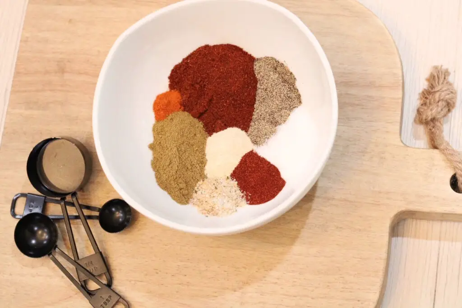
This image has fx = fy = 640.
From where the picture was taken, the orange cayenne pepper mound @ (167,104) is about 22.0 inches away.
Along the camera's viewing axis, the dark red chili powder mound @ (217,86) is 21.8 inches out.
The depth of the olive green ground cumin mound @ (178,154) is 21.1 inches.
